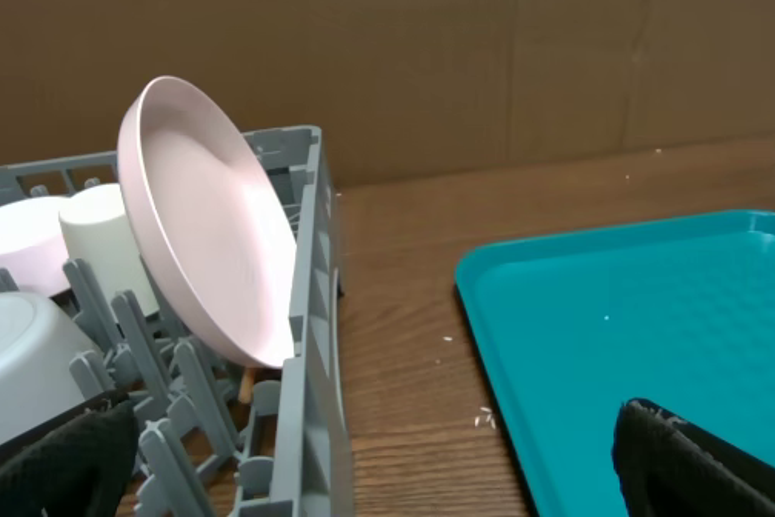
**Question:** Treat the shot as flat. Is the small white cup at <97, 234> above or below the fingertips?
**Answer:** Above.

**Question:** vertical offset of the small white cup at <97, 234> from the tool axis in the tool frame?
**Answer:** Down by 7.2 cm.

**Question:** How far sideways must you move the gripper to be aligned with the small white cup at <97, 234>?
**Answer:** Left by 18.9 cm.

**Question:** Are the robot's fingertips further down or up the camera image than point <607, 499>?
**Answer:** Up.

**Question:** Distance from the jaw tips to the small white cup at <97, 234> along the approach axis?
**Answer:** 23.2 cm.

